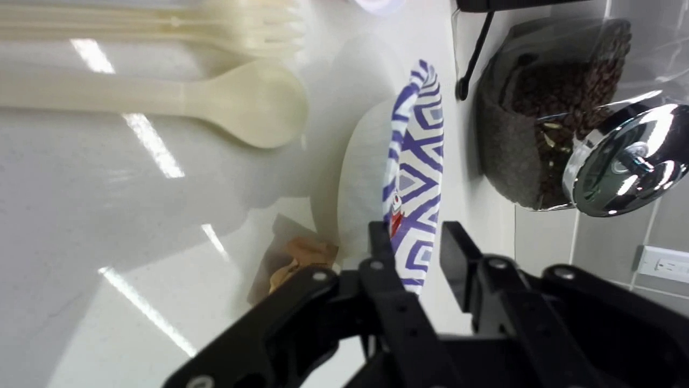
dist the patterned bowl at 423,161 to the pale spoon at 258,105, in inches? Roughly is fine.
6
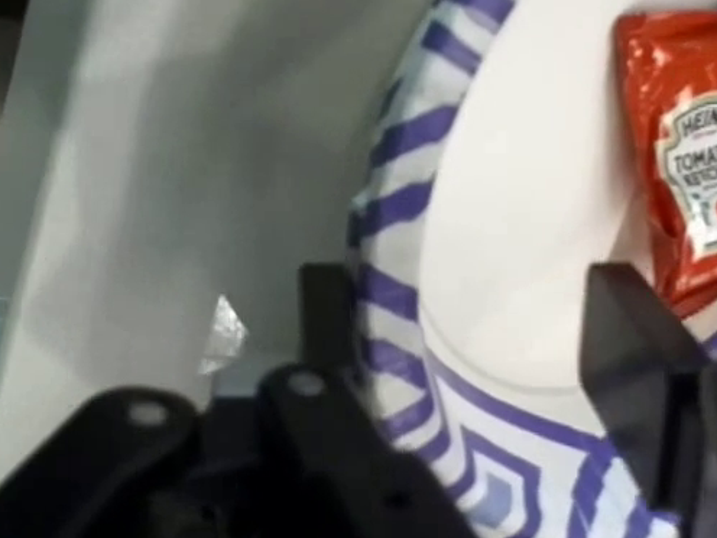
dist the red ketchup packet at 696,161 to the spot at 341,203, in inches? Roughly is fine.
3
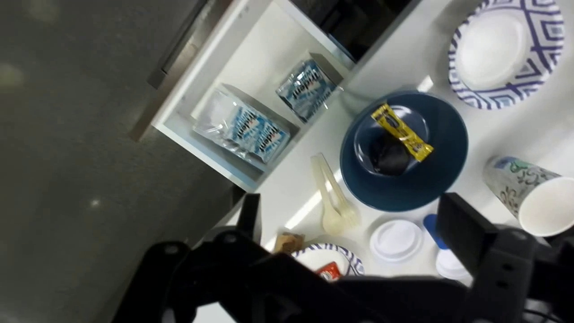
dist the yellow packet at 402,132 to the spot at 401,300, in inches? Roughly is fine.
17
